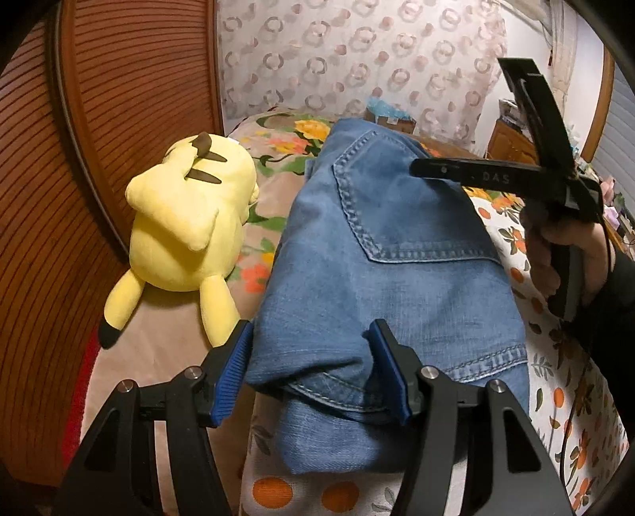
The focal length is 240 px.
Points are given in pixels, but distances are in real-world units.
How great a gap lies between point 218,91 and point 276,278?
3.568 feet

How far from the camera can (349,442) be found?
0.246 ft

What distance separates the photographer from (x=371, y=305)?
12.0 cm

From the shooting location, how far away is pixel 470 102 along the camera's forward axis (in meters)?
1.31

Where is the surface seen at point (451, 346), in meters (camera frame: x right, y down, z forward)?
(0.069, 0.039, 0.101)

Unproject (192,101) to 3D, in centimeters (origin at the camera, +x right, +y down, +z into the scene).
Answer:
(-42.3, -59.0, 66.1)

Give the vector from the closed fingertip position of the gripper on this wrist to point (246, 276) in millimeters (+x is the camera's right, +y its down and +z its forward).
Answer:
(-122, -14, 333)

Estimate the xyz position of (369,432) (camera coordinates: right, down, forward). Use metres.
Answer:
(0.023, 0.066, 0.079)

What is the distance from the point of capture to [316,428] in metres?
0.08

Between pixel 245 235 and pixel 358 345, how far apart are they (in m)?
0.47

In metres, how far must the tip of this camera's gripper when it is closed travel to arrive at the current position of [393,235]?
0.08

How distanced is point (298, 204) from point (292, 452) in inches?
4.86

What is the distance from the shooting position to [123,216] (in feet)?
1.53

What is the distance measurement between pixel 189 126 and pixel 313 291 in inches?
35.21

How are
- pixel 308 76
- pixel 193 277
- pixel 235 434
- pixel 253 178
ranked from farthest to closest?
pixel 308 76 → pixel 253 178 → pixel 193 277 → pixel 235 434

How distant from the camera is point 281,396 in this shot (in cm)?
9.0

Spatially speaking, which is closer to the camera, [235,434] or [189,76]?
[235,434]

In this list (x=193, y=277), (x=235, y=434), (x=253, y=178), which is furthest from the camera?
(x=253, y=178)

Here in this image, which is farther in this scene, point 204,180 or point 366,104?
point 366,104

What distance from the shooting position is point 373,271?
0.13 m

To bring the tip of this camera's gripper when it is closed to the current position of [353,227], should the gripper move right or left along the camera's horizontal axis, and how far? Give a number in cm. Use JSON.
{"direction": "right", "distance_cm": 2.6}

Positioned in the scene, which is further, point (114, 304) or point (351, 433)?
point (114, 304)

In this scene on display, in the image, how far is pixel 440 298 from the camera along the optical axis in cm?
12.0

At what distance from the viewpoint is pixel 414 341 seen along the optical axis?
0.352 feet

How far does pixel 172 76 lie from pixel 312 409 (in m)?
0.87

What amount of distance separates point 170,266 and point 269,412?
32.1cm

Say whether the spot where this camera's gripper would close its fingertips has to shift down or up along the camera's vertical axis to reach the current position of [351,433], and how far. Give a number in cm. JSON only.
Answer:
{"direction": "down", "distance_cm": 3.0}
